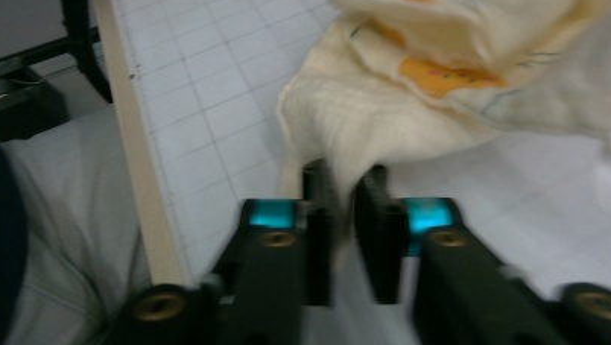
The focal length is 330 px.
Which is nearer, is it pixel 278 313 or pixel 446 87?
pixel 278 313

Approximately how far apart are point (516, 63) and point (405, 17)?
4.6 cm

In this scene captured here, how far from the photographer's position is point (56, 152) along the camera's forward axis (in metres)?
0.274

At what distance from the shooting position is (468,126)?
4.39 inches

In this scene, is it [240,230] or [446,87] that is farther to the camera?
[446,87]

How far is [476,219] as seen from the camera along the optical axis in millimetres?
110

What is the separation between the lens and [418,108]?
0.389 ft

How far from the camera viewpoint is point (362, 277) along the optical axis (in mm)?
98

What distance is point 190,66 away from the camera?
16.5 centimetres

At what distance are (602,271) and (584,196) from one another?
0.025m

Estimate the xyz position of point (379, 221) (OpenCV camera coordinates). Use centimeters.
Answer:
(1.7, 1.1, 7.4)

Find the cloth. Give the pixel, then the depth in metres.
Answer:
(409, 107), 0.119 metres

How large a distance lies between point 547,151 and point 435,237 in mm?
84

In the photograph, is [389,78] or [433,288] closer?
[433,288]

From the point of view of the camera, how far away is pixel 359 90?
0.129 m

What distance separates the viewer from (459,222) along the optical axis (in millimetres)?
74

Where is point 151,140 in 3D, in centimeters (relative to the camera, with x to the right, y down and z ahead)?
(-6.7, -1.4, 14.3)

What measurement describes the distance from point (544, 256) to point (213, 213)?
11.1cm
